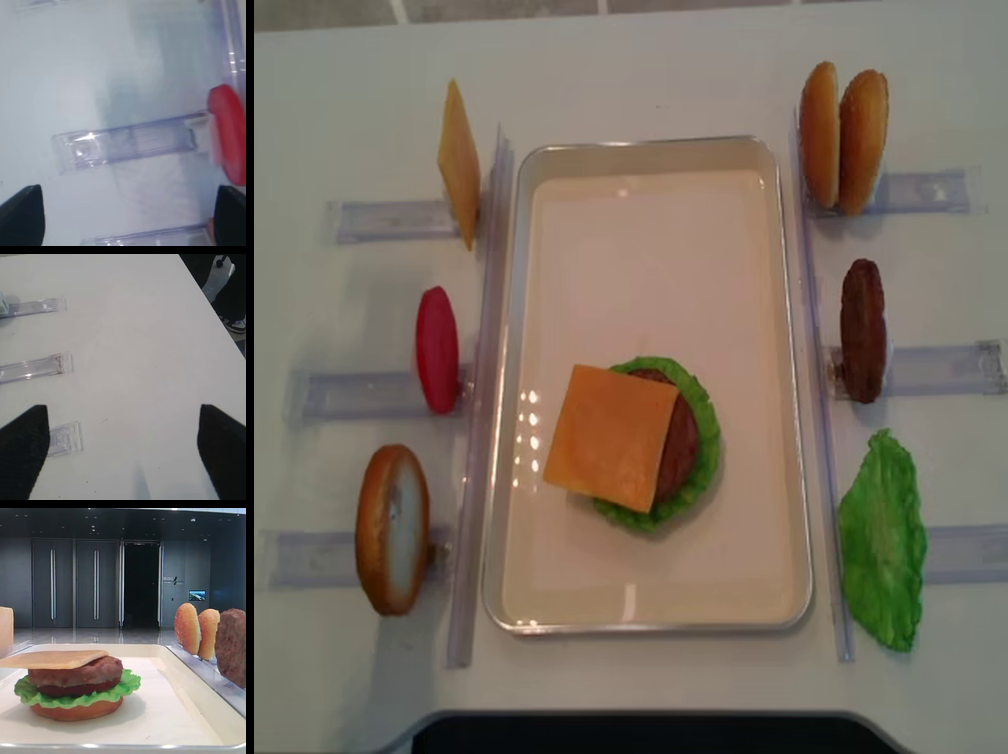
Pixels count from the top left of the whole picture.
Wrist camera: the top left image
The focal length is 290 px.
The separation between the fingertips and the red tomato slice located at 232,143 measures 4.7 inches.
